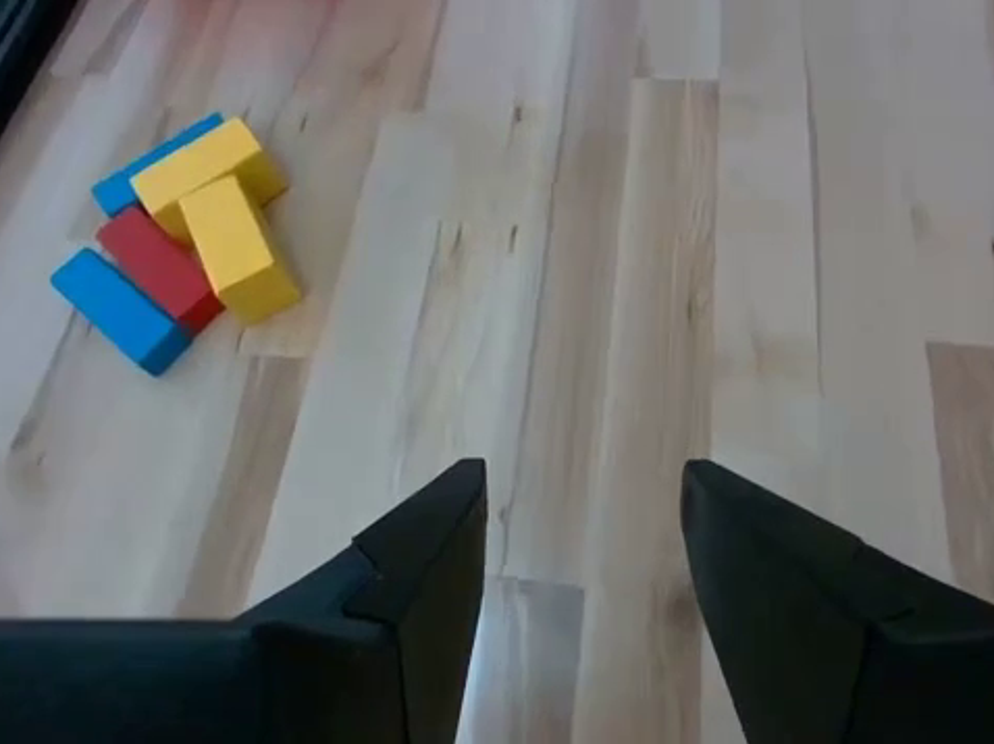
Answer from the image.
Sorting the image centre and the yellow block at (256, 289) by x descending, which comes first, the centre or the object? the centre
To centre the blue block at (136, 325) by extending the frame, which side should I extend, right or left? left
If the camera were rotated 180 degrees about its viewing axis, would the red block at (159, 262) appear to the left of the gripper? no
